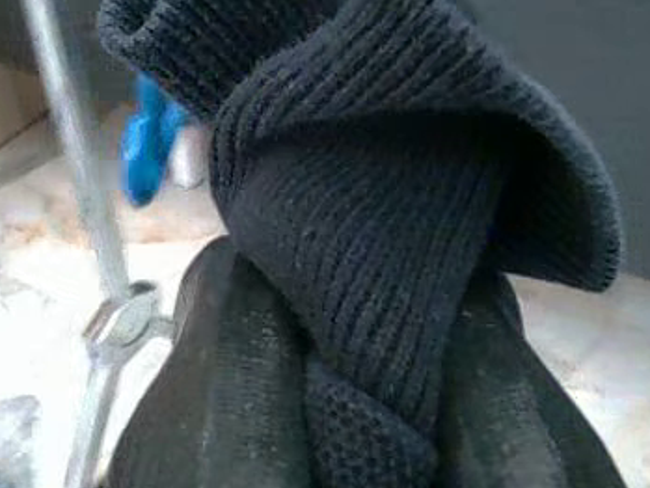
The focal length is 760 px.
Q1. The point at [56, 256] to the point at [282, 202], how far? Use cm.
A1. 98.8

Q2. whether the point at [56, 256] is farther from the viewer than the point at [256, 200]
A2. yep

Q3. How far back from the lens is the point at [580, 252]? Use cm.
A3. 7.5

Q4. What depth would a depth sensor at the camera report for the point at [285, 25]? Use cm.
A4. 7.4

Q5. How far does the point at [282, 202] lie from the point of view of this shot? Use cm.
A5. 6.7

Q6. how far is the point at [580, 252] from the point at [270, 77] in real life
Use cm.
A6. 3.5

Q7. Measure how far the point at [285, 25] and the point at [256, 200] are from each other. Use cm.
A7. 1.9

